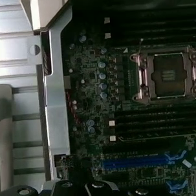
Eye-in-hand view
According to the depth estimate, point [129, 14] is 35 cm from the camera.
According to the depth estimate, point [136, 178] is 37 cm from the camera.
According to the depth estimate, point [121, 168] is 36 cm from the camera.
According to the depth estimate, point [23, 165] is 36 cm from the camera.
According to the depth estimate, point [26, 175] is 36 cm from the camera.
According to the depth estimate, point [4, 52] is 35 cm from the camera.
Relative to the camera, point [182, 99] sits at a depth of 37 cm.
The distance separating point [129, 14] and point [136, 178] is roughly 23 cm.
